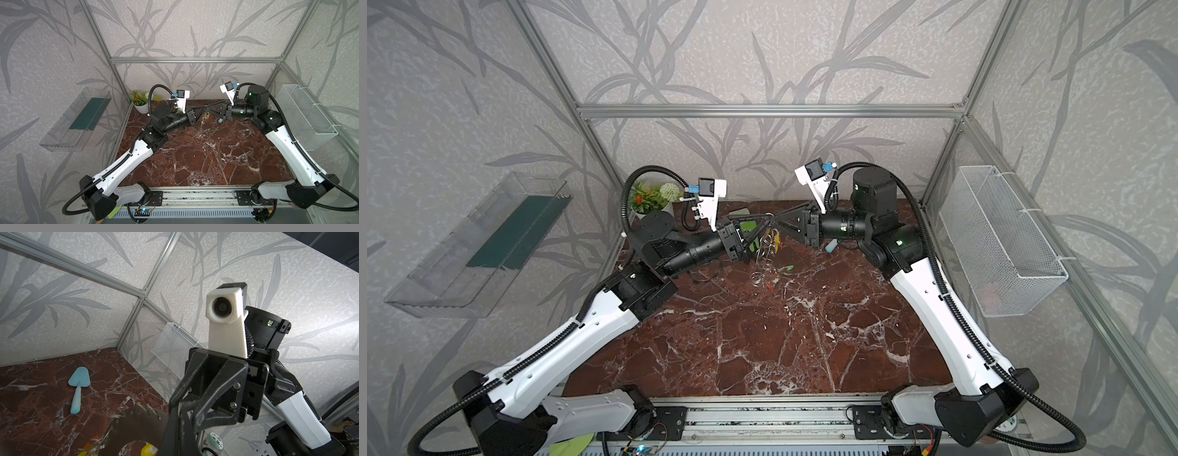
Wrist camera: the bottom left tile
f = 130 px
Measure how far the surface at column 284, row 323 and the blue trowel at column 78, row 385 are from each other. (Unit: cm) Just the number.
66.9
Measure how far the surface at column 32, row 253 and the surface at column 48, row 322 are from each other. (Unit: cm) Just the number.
23.4
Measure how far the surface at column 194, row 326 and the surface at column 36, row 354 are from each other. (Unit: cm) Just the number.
69.5
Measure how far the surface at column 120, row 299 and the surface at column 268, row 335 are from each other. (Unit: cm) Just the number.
68.9
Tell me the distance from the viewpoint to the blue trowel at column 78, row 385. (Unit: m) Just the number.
0.503
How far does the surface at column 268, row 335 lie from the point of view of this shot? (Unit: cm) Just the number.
19.7
